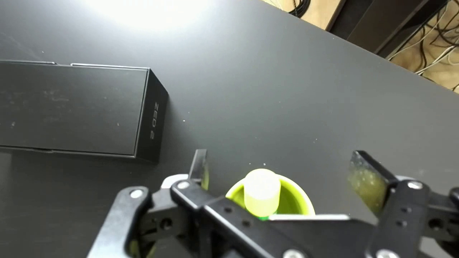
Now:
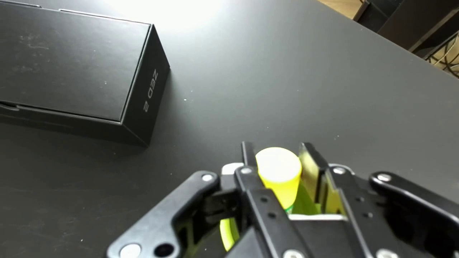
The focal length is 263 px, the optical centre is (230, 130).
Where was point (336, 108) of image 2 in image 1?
[314, 114]
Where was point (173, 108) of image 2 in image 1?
[174, 129]
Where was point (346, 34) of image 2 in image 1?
[319, 45]
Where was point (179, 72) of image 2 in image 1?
[176, 97]
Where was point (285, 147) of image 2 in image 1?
[272, 154]
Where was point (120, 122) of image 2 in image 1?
[134, 156]
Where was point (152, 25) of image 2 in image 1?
[149, 70]
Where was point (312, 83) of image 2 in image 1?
[292, 94]
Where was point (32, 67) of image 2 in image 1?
[58, 117]
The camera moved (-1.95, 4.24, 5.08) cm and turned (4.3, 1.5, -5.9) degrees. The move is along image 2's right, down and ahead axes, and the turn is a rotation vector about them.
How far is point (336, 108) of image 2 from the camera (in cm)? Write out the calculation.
In image 1: (314, 114)
Lens distortion: small
Corrected for the turn = (314, 114) rotated by (-4.3, -1.5, 5.9) degrees = (307, 142)
Disparity in y = 142 - 108 = 34 px
Pixels from centre = 142 - 130 = 12 px
Depth = (focal length * move down - pixels from centre * move ahead) / disparity = (263 * 4.24 - 12 * 5.08) / 34 = (1115.12 - 60.96) / 34 = 1054.16 / 34 = 31.0 cm
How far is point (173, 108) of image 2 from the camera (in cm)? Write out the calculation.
In image 1: (174, 129)
Lens distortion: small
Corrected for the turn = (174, 129) rotated by (-4.3, -1.5, 5.9) degrees = (166, 143)
Disparity in y = 143 - 108 = 35 px
Pixels from centre = 143 - 130 = 13 px
Depth = (focal length * move down - pixels from centre * move ahead) / disparity = (263 * 4.24 - 13 * 5.08) / 35 = (1115.12 - 66.04) / 35 = 1049.08 / 35 = 30.0 cm
